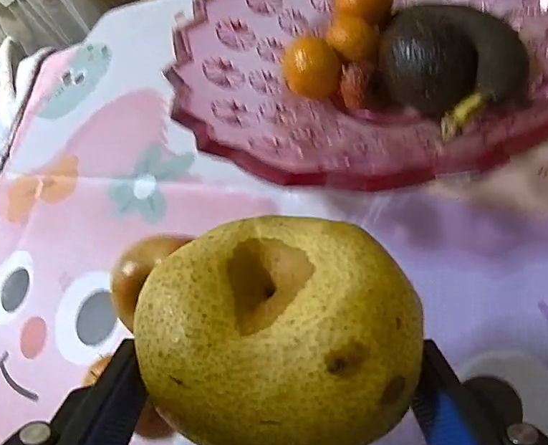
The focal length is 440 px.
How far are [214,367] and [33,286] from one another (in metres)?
0.30

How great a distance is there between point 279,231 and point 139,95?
32.4 centimetres

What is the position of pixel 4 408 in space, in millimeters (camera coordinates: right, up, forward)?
(-211, -144, 273)

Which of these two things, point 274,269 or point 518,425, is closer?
point 518,425

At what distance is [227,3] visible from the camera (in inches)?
11.66

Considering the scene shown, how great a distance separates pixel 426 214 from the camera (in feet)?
0.75

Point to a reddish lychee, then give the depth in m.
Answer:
(357,85), 0.250 m

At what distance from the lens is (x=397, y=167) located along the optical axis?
17.1 cm

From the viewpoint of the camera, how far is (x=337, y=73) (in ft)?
0.85

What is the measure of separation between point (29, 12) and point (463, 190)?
5.581 ft

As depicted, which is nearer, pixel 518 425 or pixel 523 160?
pixel 518 425

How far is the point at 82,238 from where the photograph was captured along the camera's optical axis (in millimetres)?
318

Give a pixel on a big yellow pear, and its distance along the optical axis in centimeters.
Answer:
(280, 345), 8.3 centimeters

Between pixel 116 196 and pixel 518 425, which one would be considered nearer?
pixel 518 425

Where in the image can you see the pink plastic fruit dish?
[248, 137]

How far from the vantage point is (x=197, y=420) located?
0.286 ft

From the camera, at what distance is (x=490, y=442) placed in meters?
0.07

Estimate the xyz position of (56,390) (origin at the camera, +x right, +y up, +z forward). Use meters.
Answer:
(-0.152, -0.116, 0.262)

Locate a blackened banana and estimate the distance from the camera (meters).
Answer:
(504,56), 0.204 meters

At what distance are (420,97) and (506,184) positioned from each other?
68 mm

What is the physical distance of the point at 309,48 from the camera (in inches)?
10.14
